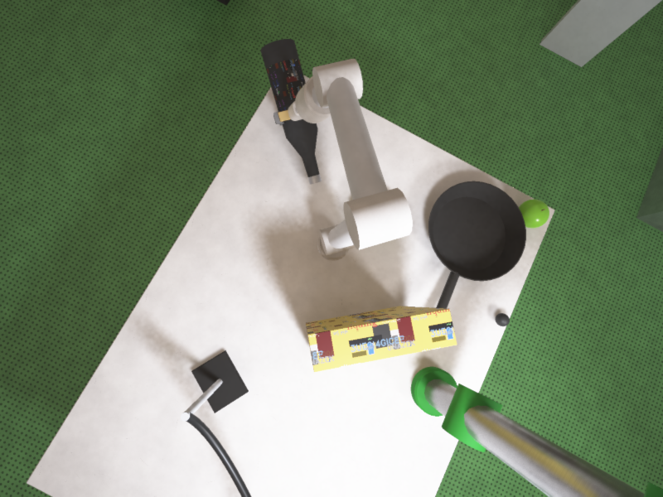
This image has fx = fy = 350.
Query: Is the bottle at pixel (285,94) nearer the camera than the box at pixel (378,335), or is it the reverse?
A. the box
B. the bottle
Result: A. the box
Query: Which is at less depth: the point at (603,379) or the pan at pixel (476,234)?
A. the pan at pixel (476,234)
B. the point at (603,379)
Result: A. the pan at pixel (476,234)
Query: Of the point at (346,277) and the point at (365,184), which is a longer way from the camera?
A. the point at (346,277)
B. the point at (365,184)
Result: A. the point at (346,277)
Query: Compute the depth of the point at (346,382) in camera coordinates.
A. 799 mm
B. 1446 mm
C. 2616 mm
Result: A. 799 mm
